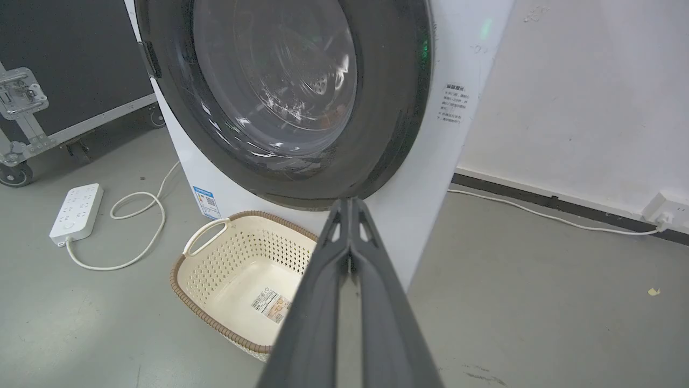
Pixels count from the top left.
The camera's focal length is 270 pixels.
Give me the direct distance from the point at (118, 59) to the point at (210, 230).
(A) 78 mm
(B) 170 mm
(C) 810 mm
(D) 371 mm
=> C
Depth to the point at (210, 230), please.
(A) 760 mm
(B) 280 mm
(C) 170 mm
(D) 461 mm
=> A
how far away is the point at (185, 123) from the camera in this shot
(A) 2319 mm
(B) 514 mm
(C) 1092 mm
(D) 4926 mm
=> B
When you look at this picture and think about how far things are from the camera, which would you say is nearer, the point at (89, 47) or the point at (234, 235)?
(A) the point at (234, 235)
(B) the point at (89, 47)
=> A
